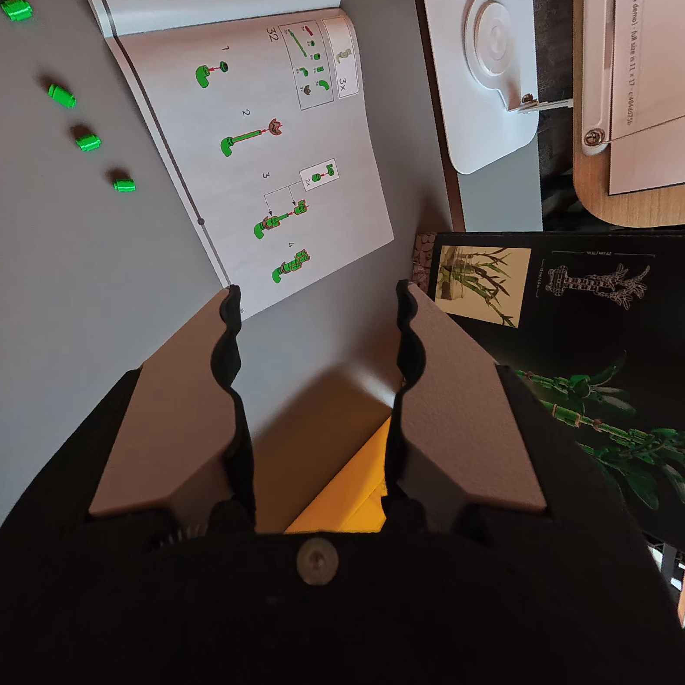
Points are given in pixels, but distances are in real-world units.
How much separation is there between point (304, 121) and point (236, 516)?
0.946 ft

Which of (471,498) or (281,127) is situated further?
(281,127)

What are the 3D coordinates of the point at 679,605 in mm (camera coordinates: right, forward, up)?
(1813, 2132, -1407)

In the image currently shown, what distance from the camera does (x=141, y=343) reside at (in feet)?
0.792

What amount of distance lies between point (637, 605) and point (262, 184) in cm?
28.0

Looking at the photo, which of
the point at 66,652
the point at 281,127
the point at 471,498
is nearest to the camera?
the point at 66,652

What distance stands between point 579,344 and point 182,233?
29.4 cm

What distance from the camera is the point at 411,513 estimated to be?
0.062 meters

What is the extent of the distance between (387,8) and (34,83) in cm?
27.3

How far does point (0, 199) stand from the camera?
0.178m

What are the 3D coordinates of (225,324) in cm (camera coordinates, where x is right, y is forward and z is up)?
(-3.7, 10.5, 0.6)

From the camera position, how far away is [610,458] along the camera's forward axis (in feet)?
0.853

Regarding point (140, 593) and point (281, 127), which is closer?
point (140, 593)

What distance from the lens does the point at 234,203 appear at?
251mm

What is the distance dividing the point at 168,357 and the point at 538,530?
8.9cm

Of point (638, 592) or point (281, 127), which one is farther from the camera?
point (281, 127)

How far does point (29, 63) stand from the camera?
0.169m

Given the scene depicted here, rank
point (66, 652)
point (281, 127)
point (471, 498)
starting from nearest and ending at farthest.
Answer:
point (66, 652), point (471, 498), point (281, 127)

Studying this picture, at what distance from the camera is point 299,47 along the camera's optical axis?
9.40 inches

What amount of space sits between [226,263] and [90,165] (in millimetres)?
101

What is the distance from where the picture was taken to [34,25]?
166 millimetres

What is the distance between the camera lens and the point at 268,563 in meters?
0.052

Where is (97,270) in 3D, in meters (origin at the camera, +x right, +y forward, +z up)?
(-0.159, 0.214, 0.047)
